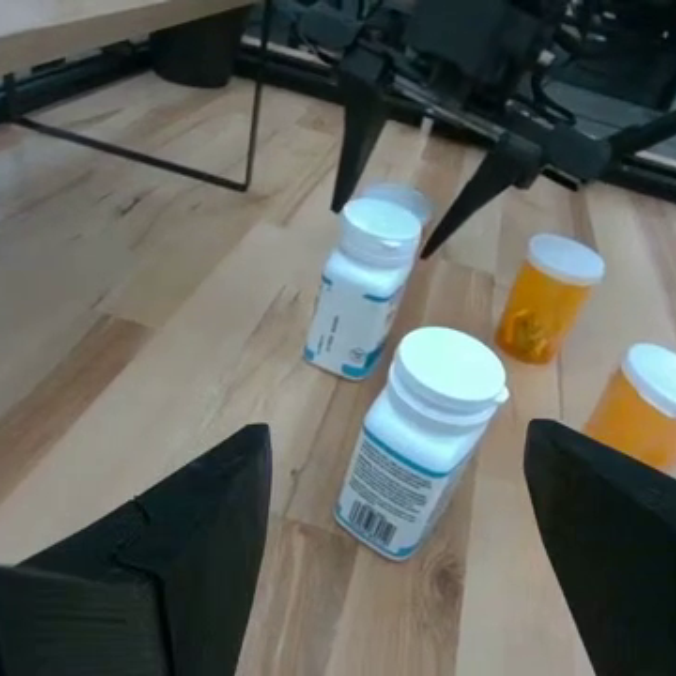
Operator: How far is the white cap located at (667, 378) from where the fingertips are? Use mm.
Robot: 198 millimeters
Operator: How far should the end effector advance along its axis to be level with the white bottle located at (438, 402)? Use mm.
Robot: 85 millimeters
Operator: Compared with the jaws, is the white bottle located at (438, 402) on the left or the right?
Robot: right
